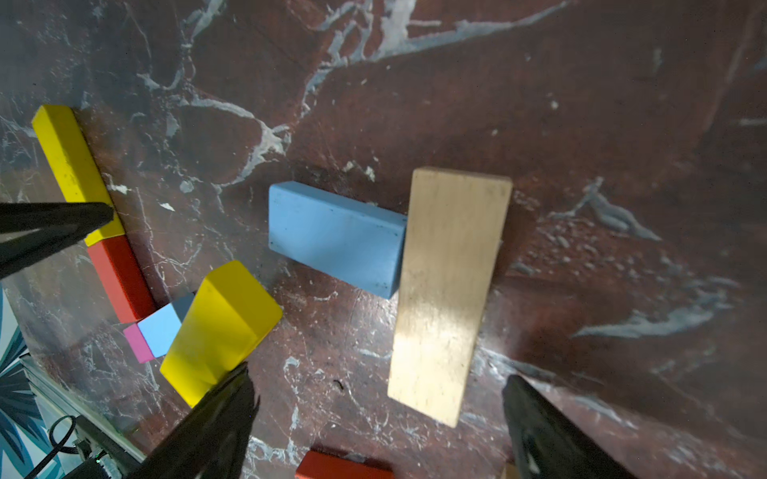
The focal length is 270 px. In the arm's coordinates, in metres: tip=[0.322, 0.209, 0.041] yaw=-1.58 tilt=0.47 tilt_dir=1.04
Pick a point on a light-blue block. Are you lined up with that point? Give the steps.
Light-blue block: pixel (339, 235)
Where the gripper would land: (394, 361)
Error right in the picture ≈ -0.022 m
Error up in the picture ≈ 0.047 m
Picture right, in the arm's axes = (cos(yaw), sin(yaw)) = (cos(-1.58), sin(-1.58)) = (-0.009, -1.000)
Picture up, in the arm's axes = (-sin(yaw), cos(yaw)) = (1.000, -0.009)
Move = error right × picture right + error up × picture up = -0.022 × (-0.009, -1.000) + 0.047 × (1.000, -0.009) = (0.047, 0.022) m
Goal = tip + move = (0.322, 0.209) + (0.047, 0.022) = (0.369, 0.231) m
Length of the move = √(0.047² + 0.022²) = 0.052 m
Lined up (within 0.02 m)? 0.052 ≥ 0.02, so no
